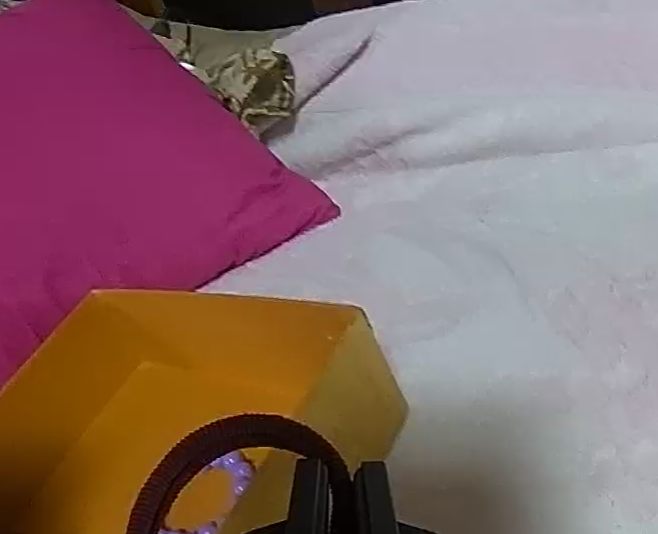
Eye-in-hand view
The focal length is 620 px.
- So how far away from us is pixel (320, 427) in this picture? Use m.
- 0.213 metres.
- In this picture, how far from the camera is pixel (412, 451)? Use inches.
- 9.9 inches.
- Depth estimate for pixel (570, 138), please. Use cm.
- 44.1 centimetres.
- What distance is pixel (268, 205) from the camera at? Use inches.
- 18.0 inches.
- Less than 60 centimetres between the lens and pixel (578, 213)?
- Yep.
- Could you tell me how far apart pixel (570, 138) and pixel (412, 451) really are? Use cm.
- 30.1 centimetres.
